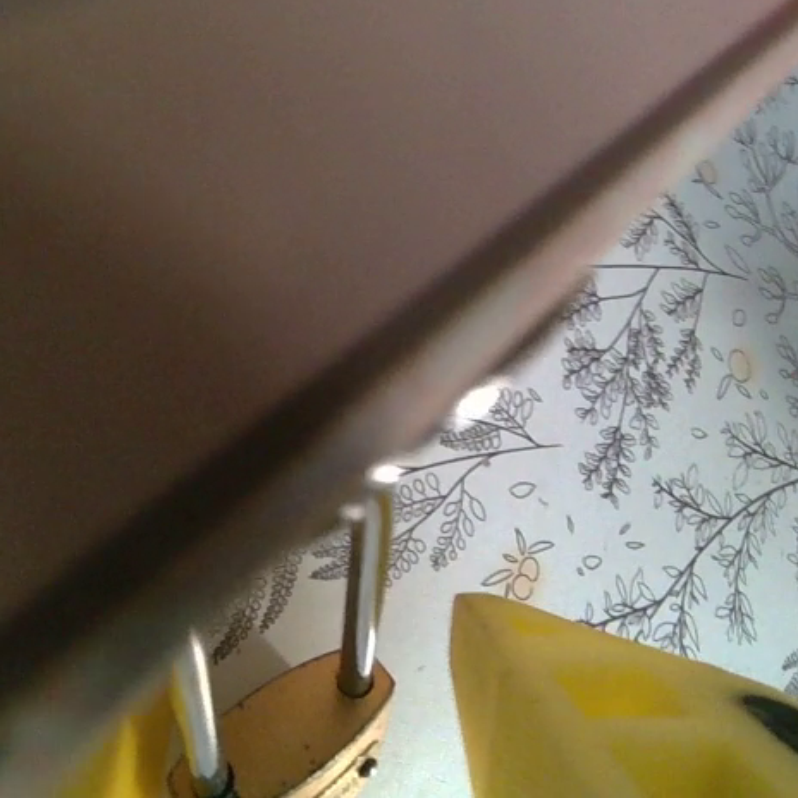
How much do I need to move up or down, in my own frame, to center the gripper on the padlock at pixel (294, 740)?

Down by 0.3 cm.

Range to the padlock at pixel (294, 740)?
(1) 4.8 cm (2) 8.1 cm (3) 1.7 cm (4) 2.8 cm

(2) 8.1 cm

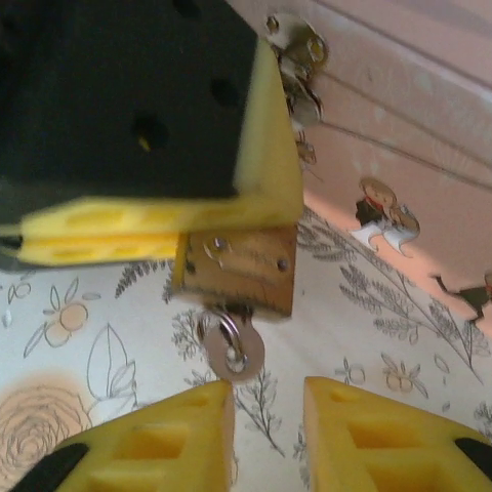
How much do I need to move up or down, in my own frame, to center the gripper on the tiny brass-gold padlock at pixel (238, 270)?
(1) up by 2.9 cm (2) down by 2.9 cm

(1) up by 2.9 cm

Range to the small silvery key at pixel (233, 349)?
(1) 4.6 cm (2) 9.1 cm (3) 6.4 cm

(2) 9.1 cm

